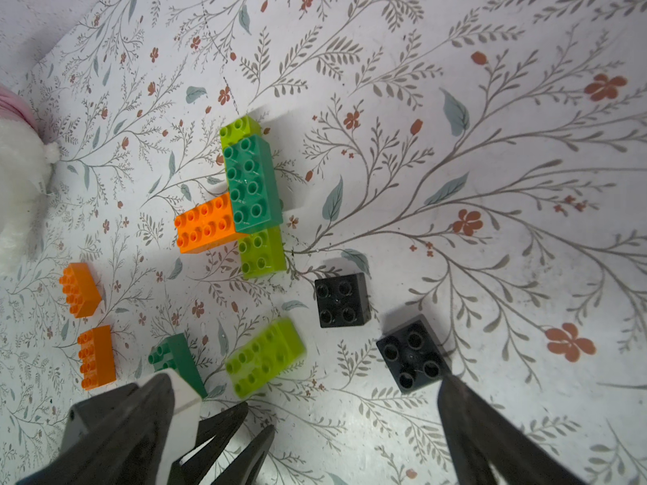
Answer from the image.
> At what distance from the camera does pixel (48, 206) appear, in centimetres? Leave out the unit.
42.0
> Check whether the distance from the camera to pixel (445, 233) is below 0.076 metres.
no
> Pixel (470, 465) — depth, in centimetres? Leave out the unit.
8.5
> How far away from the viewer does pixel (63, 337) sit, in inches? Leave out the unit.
14.9
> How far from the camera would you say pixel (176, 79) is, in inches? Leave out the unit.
11.8
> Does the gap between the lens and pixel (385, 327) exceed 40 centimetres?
no
